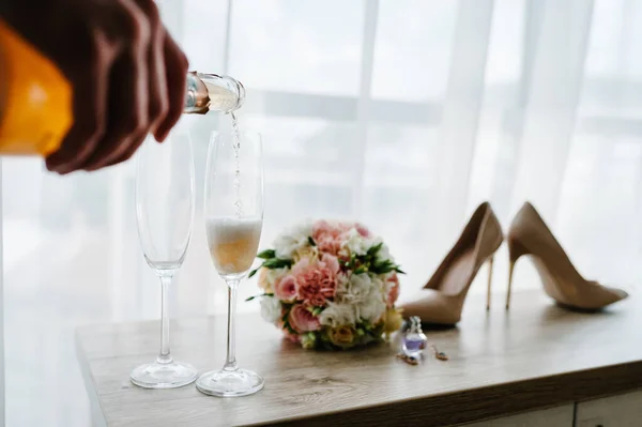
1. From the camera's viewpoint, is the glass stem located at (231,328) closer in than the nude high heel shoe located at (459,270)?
Yep
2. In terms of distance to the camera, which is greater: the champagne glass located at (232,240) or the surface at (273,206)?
I'd go with the surface at (273,206).
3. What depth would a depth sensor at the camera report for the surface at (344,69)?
That's 1.54 m.
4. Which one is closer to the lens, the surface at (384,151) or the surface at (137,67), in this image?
The surface at (137,67) sits closer.
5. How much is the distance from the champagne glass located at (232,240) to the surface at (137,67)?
The distance is about 0.40 m.
